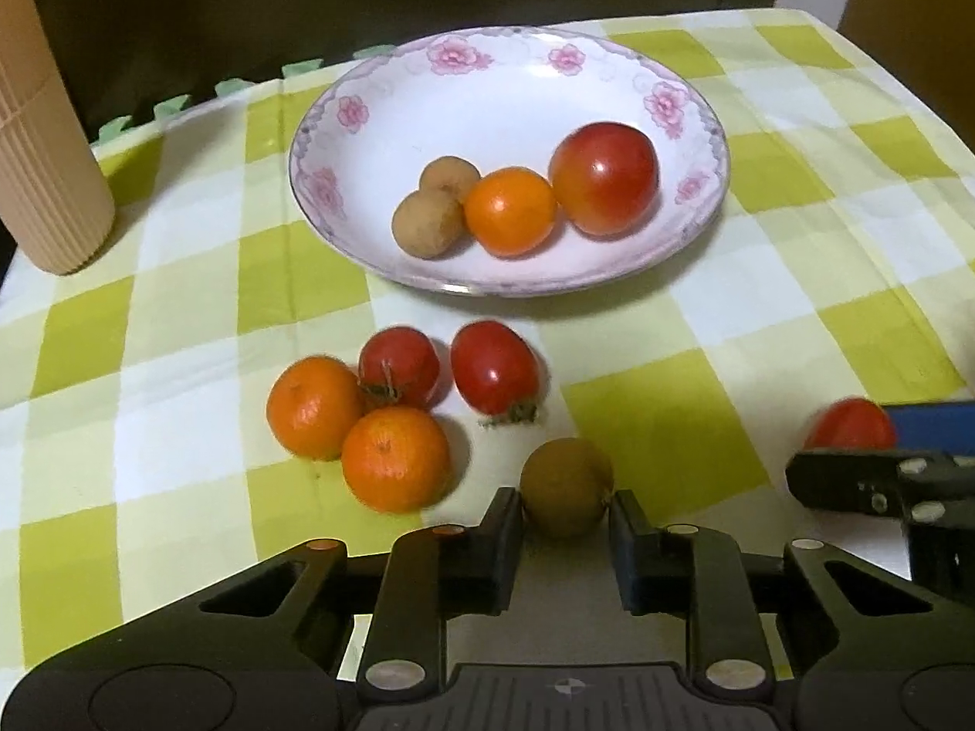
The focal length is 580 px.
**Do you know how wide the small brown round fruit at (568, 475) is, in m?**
0.024

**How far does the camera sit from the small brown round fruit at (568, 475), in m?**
0.147

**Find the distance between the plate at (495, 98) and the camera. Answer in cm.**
26.7

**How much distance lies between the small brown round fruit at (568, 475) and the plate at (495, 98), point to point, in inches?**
8.1

